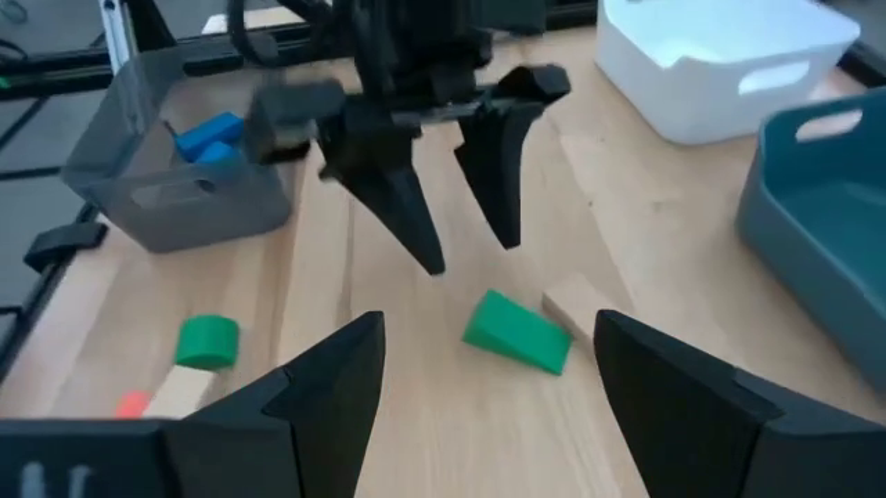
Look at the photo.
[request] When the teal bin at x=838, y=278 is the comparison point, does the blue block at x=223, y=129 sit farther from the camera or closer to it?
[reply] farther
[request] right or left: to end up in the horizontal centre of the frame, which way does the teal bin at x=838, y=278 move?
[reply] left
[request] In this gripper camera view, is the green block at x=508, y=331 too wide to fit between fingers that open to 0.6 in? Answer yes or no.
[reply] yes
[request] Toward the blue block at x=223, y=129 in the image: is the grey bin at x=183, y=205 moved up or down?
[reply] up
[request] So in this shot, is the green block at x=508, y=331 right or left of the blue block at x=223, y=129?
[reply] right
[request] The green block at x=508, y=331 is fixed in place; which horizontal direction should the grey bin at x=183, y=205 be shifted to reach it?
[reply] right
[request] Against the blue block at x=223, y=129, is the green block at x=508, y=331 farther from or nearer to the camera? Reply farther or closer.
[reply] closer
